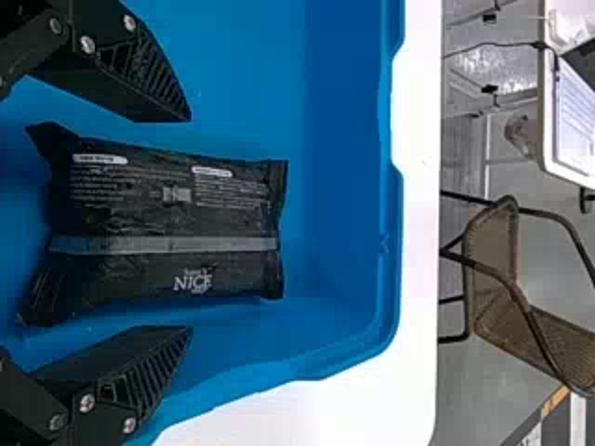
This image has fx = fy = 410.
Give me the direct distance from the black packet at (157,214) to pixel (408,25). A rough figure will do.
About 13 inches apart.
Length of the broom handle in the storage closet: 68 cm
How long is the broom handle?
The broom handle is 68 cm long.
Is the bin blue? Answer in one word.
Yes
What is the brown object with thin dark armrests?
A chair
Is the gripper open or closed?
It is open
